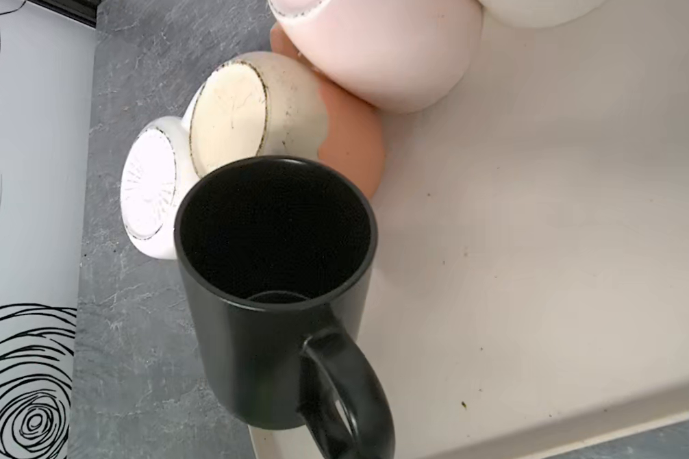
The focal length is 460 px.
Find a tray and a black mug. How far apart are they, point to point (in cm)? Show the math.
Tray: at (661, 205), depth ≈ 19.4 cm
Black mug: at (274, 219), depth ≈ 21.9 cm
Difference in the image plane ≈ 16.4 cm
Depth difference = 21.9 − 19.4 = 2.5 cm
Straight-line distance = √(difference in the image plane² + depth difference²) = √(16.4² + 2.5²) = 16.6 cm
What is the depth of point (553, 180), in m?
0.223
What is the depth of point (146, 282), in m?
0.483
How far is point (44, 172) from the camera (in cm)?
63.2
